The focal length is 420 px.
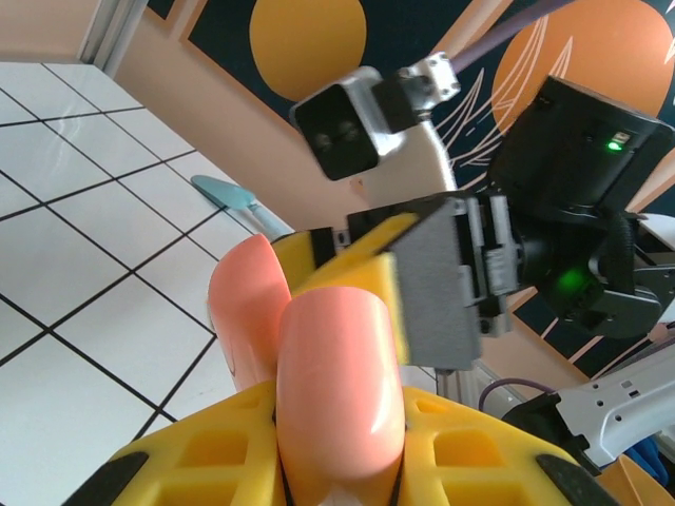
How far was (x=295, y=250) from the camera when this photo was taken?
0.645 ft

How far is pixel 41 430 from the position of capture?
259 mm

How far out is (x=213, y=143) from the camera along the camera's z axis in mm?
697

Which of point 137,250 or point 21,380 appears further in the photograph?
point 137,250

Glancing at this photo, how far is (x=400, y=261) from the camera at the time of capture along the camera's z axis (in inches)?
5.07

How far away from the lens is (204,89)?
0.67m

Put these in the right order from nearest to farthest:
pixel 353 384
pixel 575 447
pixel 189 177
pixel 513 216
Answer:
pixel 353 384, pixel 513 216, pixel 575 447, pixel 189 177

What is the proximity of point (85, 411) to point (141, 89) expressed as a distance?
572 mm

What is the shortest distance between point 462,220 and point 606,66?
1.864 feet

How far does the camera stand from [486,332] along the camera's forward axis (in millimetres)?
171

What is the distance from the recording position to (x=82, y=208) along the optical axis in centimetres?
40.9

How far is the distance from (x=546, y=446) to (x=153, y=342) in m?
0.35

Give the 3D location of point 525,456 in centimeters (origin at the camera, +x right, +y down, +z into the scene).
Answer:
(2.9, 3.1, 6.3)

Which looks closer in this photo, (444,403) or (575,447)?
(444,403)

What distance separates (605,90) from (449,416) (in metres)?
0.66

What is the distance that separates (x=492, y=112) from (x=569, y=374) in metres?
0.48

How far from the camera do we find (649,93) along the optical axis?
56.5cm

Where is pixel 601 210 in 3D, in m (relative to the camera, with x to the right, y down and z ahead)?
(0.139, -0.024, 0.216)

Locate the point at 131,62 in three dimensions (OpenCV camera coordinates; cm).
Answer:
(-33.1, -31.3, 67.0)

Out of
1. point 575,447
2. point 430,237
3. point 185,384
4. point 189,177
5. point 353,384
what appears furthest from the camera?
point 189,177

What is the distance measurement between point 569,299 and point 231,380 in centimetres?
28.3

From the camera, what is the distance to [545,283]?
0.824 feet

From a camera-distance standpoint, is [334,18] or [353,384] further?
[334,18]
